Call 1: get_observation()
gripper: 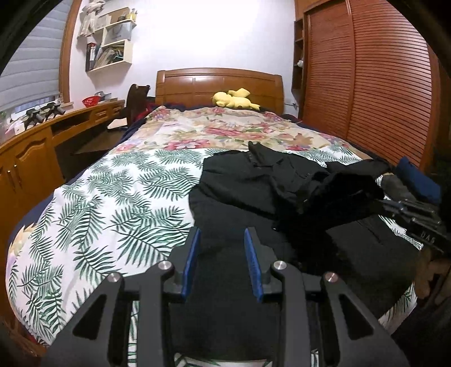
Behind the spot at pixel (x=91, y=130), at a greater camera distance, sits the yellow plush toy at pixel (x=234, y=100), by 18.2 inches.
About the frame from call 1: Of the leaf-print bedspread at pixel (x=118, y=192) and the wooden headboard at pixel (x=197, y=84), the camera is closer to the leaf-print bedspread.
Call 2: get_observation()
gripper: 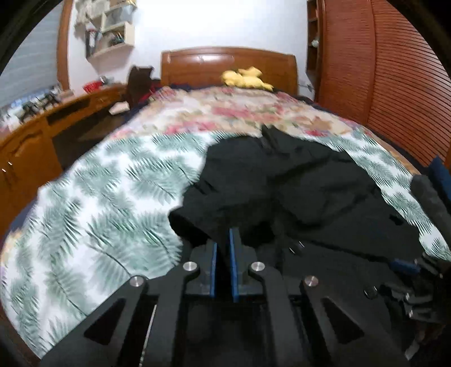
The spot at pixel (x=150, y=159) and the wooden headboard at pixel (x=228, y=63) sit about 63.0 inches from each other.
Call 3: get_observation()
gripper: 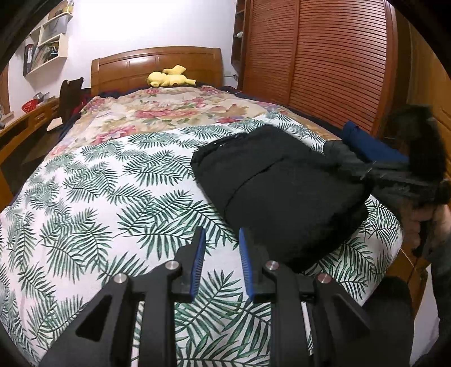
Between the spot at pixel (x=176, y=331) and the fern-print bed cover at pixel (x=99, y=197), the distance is 12.7 inches.
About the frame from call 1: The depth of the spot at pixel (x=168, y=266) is 2.9 inches.
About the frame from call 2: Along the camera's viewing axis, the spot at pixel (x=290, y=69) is 59.7 inches out.
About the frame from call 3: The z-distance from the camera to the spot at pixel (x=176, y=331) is 5.6 inches.
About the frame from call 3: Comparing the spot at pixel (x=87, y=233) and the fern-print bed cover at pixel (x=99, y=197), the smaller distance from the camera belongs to the spot at pixel (x=87, y=233).
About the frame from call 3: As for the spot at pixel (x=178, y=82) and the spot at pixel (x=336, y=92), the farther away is the spot at pixel (x=178, y=82).
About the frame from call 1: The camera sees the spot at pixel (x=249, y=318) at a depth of 6.0 inches.
